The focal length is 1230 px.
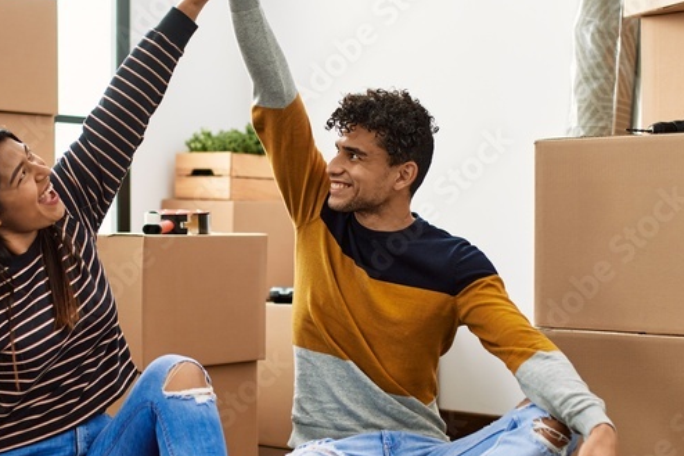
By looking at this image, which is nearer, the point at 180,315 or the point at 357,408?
the point at 357,408

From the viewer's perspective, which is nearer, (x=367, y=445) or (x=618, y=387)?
(x=367, y=445)

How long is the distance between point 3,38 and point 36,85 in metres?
0.15

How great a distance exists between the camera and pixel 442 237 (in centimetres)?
234

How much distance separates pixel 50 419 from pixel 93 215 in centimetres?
40

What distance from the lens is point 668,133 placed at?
2.56m

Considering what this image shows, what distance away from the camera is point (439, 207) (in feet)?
12.9

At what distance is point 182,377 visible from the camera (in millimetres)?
1928

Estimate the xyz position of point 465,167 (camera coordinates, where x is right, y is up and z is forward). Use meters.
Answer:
(0.39, 0.19, 3.88)

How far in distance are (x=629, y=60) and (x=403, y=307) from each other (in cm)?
142

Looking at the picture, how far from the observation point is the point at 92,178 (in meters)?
2.20

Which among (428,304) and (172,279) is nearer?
(428,304)

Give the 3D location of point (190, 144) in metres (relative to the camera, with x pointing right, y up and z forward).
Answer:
(-0.53, 0.29, 4.23)

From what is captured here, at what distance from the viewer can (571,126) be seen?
346 centimetres

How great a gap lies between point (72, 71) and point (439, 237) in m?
2.08

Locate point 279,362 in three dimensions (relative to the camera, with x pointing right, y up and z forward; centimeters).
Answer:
(-18, -39, 351)

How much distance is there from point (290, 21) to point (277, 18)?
0.06 meters

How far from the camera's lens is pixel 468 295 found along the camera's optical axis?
227 cm

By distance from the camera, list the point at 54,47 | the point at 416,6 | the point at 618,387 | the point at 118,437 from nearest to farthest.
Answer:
the point at 118,437 → the point at 618,387 → the point at 54,47 → the point at 416,6

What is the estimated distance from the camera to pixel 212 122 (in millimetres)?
4422

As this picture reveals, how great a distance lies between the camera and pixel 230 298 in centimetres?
303

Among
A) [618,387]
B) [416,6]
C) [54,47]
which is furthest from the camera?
[416,6]

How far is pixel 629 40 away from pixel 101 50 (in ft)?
5.81
